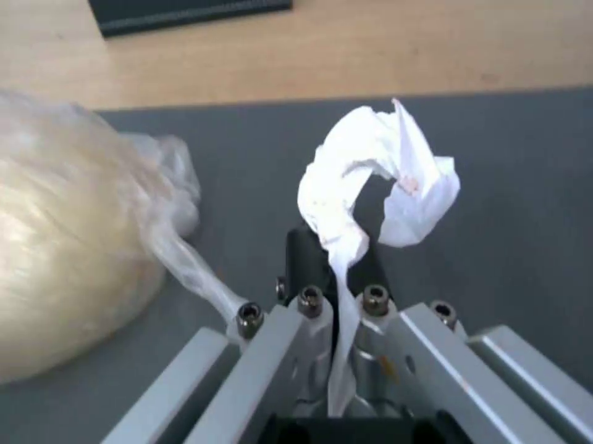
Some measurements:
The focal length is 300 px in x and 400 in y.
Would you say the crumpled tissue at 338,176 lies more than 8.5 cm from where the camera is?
yes
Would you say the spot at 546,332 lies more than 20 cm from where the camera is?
no
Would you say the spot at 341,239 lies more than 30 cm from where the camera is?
no
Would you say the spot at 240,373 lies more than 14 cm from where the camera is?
no
